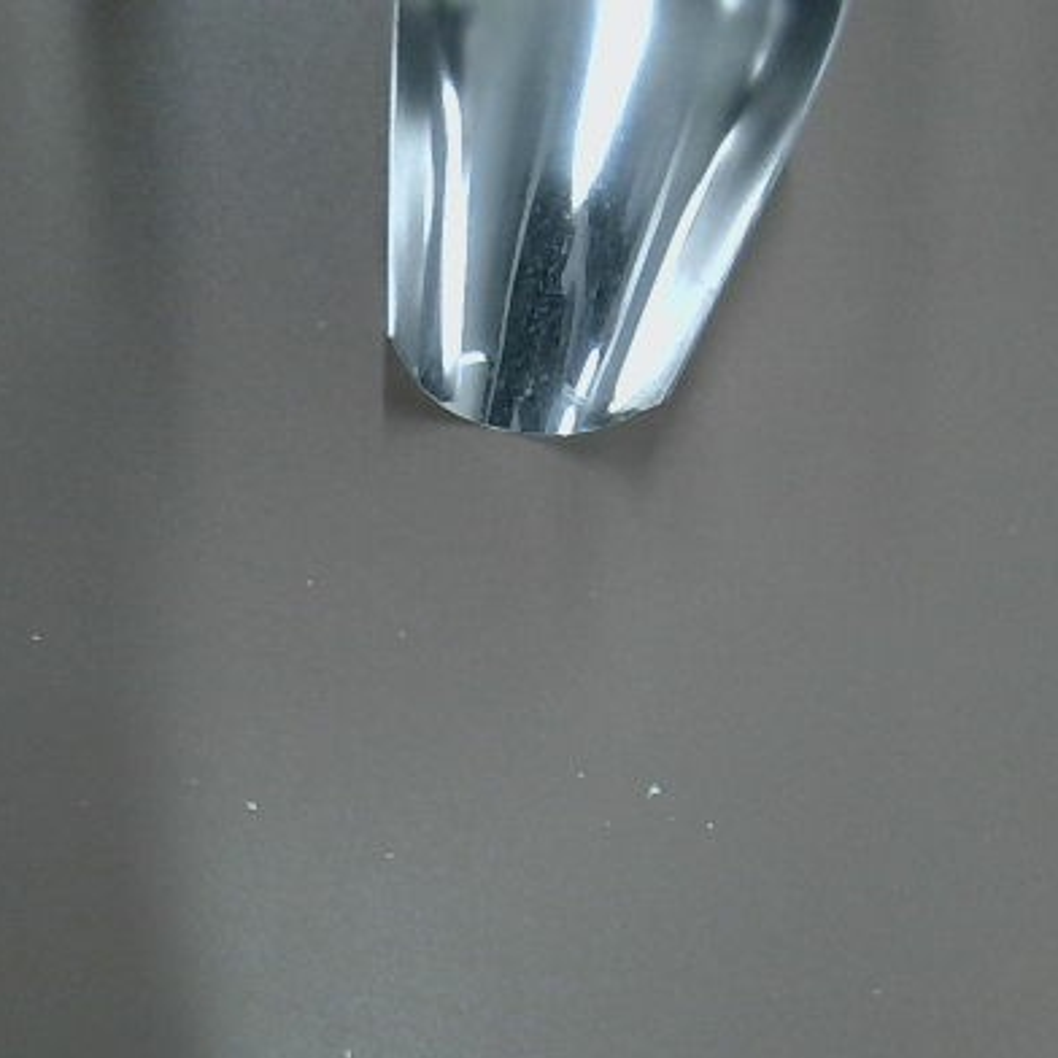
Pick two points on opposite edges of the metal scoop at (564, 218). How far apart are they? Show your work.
Physical span ~ 8.5 cm
Edges: (390, 218), (754, 218)
Span in the image = 754 - 390 = 364 px
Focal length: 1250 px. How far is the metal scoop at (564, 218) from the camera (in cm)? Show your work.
Depth = focal length * physical span / span in the image = 1250 * 8.5 / 364 = 29.2 cm
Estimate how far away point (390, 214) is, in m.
0.293
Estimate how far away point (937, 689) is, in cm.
32.2
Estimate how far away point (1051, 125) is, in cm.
31.2
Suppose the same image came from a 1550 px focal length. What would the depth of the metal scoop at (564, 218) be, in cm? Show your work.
Depth = focal length * physical span / span in the image = 1550 * 8.5 / 364 = 36.2 cm
